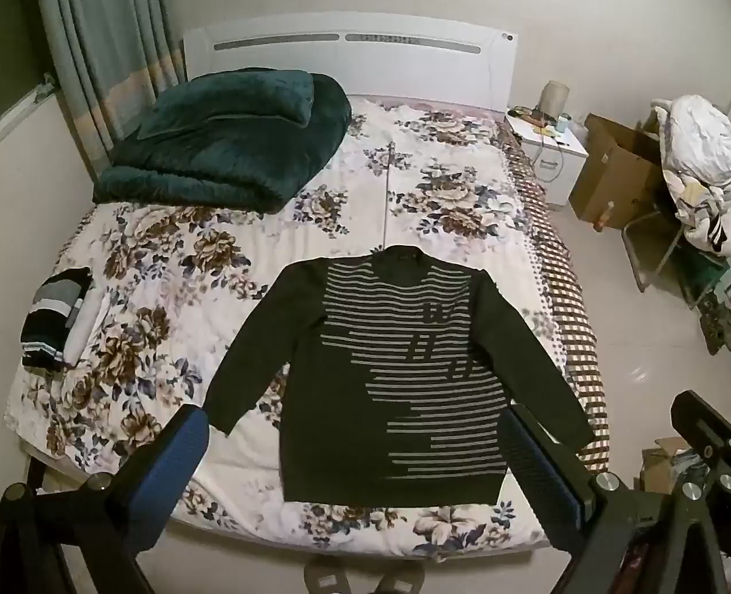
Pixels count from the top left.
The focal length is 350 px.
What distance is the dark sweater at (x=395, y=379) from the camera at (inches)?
28.5 inches

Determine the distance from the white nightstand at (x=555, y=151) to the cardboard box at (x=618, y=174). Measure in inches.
17.2 inches

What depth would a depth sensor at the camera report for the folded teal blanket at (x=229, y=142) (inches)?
38.7 inches

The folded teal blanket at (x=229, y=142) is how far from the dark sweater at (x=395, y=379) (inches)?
34.3 inches

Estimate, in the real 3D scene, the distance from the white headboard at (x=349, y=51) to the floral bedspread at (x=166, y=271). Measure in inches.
54.0 inches

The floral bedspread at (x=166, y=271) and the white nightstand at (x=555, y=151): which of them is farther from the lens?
the white nightstand

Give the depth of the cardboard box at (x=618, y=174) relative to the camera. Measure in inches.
58.8 inches

